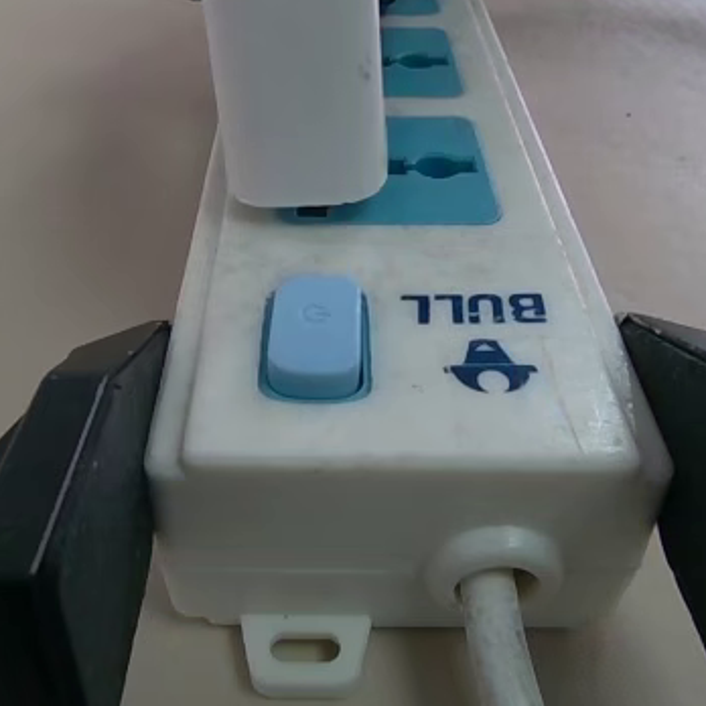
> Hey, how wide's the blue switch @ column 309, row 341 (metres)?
0.012
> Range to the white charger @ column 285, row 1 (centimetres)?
9.6
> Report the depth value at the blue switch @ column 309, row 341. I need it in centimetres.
9.4
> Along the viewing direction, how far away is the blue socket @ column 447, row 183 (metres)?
0.124
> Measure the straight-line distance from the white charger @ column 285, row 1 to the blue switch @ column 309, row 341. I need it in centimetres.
4.1
